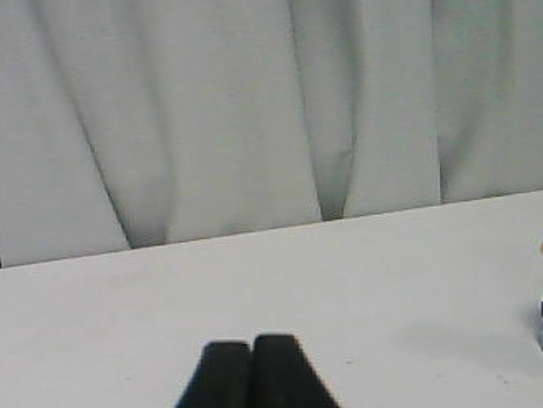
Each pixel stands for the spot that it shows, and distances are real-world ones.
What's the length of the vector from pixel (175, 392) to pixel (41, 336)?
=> 13.9 cm
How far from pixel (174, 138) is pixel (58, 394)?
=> 23.1 cm
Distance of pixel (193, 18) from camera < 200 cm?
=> yes
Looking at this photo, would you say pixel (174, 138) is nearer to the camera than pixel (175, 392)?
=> no
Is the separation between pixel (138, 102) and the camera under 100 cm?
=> yes
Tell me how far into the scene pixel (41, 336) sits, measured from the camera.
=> 58.8 cm
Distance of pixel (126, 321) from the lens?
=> 59.3 cm
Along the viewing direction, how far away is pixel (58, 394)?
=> 51.9 cm
